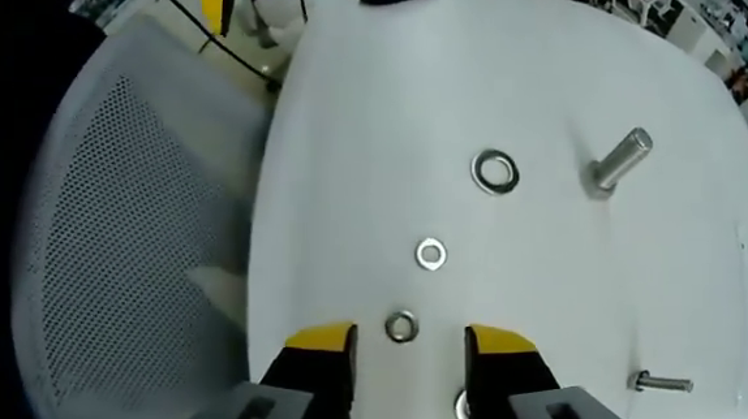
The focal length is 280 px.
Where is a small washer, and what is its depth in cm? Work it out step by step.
Pixel: (402, 328)
Edge pixels: (385, 332), (418, 321)
Size in pixels = sqrt((418 - 385)^2 + (332 - 321)^2) = 35 px
Physical size ≈ 1.9 cm
Depth = focal length * physical size / size in pixels = 280 * 1.9 / 35 = 15.2 cm
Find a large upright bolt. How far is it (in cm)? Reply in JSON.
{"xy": [619, 160], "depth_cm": 14.1}
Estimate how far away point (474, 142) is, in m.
0.19
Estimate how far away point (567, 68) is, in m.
0.23
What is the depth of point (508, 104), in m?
0.21
